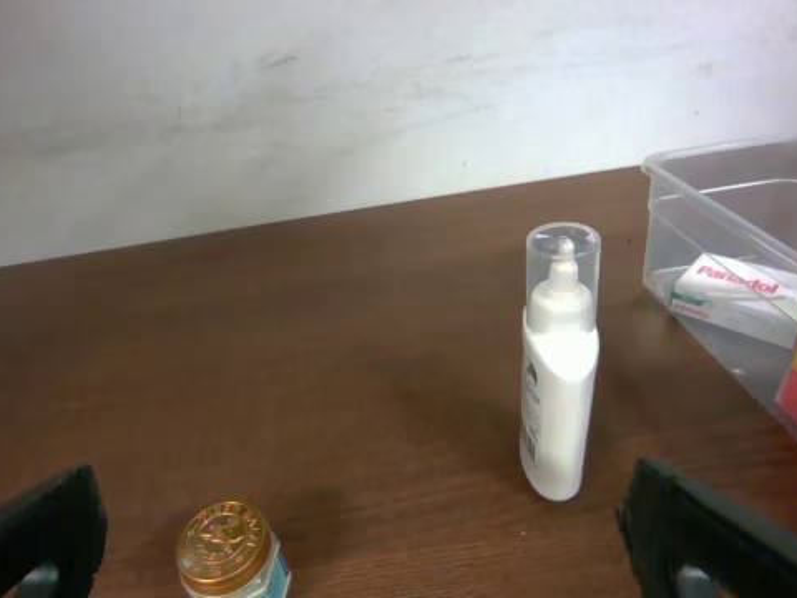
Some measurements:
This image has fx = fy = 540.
Input: lateral offset of the jar near (x=228, y=550) from the end effector's fingertips. (Unit: inches) Answer in a sentence.
Output: Lining my fingers up with the jar near (x=228, y=550) takes a sideways move of 2.3 in left.
Input: I want to know how far the jar near (x=228, y=550) is from the camera. (Unit: inches) Answer in a sentence.
Output: The jar near (x=228, y=550) has a depth from the camera of 8.9 in.
